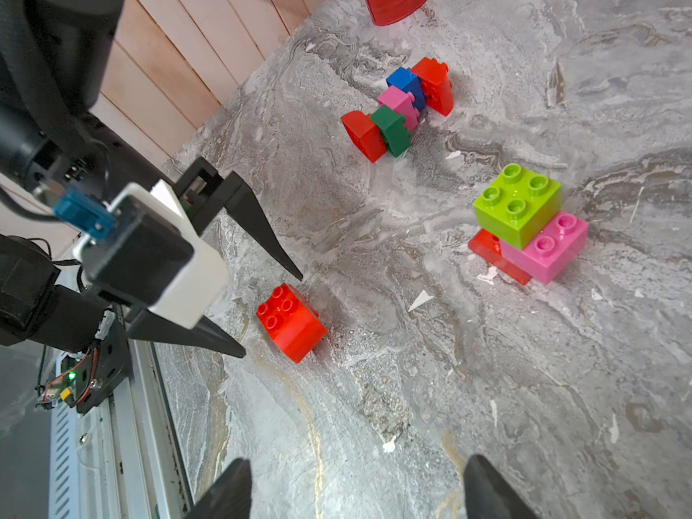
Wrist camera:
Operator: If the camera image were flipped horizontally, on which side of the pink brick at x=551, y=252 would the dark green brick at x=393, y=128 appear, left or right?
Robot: right
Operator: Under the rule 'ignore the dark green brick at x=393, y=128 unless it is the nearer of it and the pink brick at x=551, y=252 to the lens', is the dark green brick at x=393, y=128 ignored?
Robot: yes
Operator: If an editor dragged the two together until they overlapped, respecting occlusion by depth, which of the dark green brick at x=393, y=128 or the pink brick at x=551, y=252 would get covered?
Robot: the dark green brick
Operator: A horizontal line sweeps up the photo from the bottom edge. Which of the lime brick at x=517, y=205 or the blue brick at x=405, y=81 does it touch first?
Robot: the lime brick
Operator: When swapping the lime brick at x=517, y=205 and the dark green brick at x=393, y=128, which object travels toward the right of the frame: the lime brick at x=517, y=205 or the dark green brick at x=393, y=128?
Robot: the dark green brick
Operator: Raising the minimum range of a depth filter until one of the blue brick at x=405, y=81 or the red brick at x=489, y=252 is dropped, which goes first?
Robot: the red brick
